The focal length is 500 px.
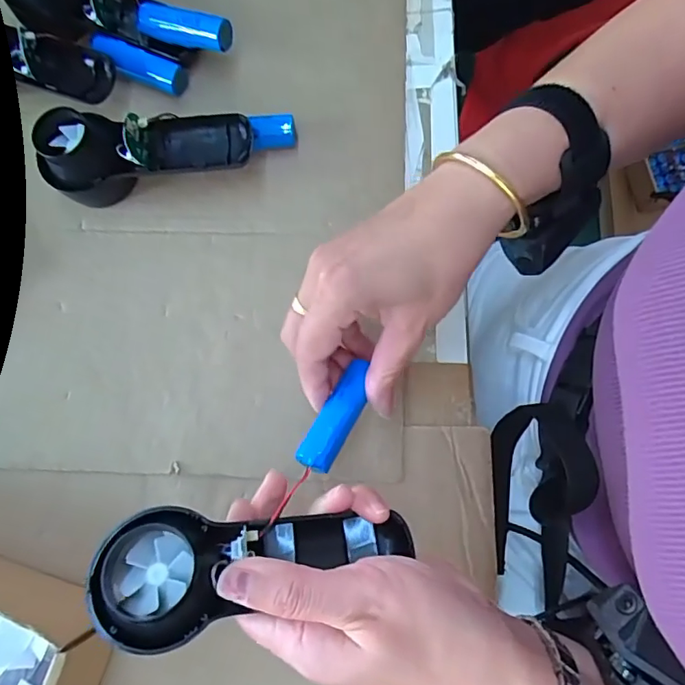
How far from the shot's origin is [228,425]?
344mm

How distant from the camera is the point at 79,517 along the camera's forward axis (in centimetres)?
33.6

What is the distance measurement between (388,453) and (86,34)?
0.389m

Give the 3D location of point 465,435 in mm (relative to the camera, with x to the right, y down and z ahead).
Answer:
(83, 63, 341)

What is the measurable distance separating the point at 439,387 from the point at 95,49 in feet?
1.185

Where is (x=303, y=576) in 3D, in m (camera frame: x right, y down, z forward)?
(-0.017, 0.104, 0.223)

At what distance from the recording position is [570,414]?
1.063 feet

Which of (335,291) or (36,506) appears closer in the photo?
(335,291)

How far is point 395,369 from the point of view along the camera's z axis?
0.291m

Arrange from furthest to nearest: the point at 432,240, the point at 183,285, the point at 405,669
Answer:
the point at 183,285
the point at 432,240
the point at 405,669

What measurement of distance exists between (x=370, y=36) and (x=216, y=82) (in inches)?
5.20

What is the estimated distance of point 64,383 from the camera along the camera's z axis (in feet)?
1.155

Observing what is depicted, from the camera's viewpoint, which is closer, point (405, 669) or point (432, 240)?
point (405, 669)

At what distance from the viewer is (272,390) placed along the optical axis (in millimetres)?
346

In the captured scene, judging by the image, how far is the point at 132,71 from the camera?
0.390m

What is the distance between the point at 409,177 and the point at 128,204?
21.6 centimetres

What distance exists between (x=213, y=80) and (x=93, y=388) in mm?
258

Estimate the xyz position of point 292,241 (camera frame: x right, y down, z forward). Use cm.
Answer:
(-3.7, -7.4, 37.2)

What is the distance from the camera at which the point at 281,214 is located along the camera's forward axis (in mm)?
378

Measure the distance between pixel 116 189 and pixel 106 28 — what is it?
0.129m

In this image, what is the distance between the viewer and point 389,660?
207mm

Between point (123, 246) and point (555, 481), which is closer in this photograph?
point (555, 481)

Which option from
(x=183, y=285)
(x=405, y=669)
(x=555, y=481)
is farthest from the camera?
(x=183, y=285)
